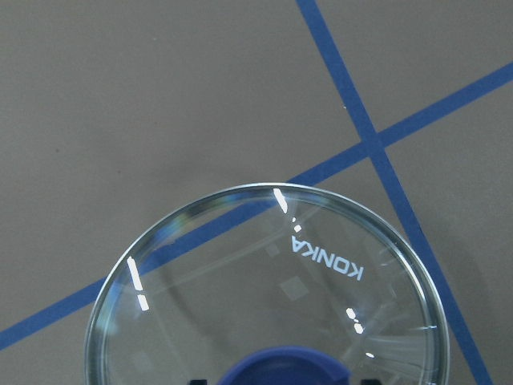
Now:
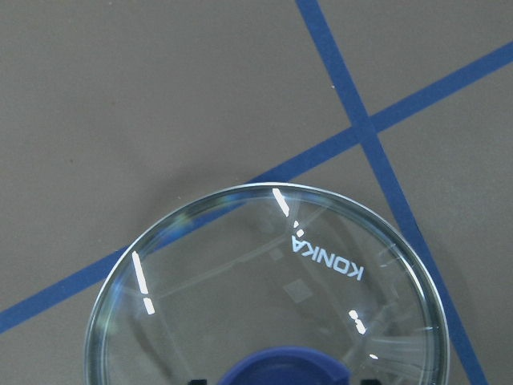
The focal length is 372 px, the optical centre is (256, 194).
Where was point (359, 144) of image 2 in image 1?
[368, 157]
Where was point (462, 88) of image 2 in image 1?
[461, 107]
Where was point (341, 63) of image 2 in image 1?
[351, 87]
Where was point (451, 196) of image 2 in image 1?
[452, 203]
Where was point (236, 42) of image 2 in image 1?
[260, 70]
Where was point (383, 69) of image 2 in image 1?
[389, 91]
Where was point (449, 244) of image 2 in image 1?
[451, 247]
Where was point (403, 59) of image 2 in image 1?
[407, 83]
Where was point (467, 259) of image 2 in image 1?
[468, 261]
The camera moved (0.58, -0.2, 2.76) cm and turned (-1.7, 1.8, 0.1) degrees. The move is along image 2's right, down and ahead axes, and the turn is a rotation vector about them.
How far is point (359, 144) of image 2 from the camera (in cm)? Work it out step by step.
Match in image 1: (368, 157)
Lens distortion: small
Without the rotation = (368, 157) rotated by (1.7, -1.8, -0.1) degrees = (356, 146)
Disparity in x = 356 - 359 = -3 px, too small to triangulate
Estimated depth: about 20.4 cm
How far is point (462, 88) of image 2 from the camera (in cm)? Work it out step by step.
Match in image 1: (461, 107)
Lens distortion: small
Without the rotation = (461, 107) rotated by (1.7, -1.8, -0.1) degrees = (447, 96)
Disparity in x = 447 - 462 = -15 px
Pixels from centre = 447 - 256 = 191 px
Depth = (focal length * move right - pixels from centre * move ahead) / disparity = (372 * 0.58 - 191 * 2.76) / (-15) = (215.76 - 527.16) / (-15) = -311.4 / (-15) = 20.8 cm
